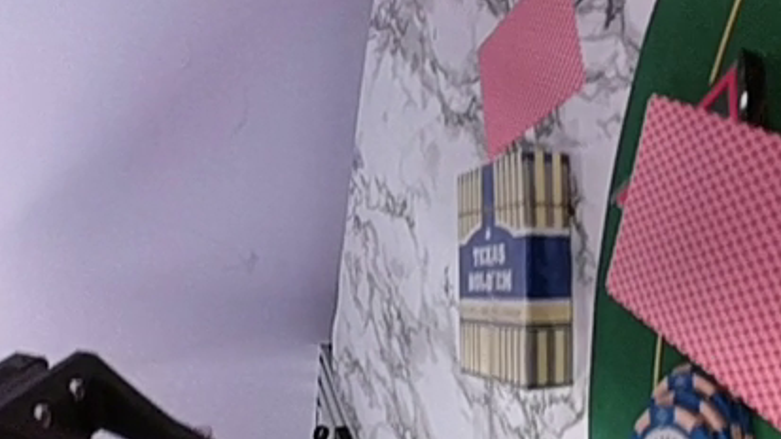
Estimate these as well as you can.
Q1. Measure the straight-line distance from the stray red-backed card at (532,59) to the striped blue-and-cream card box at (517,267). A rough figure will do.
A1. approximately 95 millimeters

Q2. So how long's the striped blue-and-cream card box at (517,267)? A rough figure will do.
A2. approximately 91 millimeters

